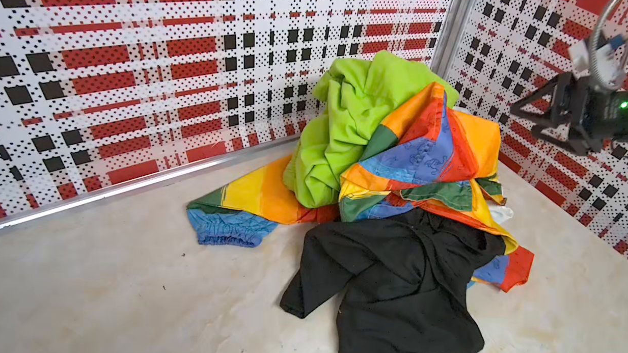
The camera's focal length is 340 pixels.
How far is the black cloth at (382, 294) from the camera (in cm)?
43.8
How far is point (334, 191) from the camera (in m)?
0.502
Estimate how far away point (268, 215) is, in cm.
51.5
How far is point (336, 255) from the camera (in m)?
0.438
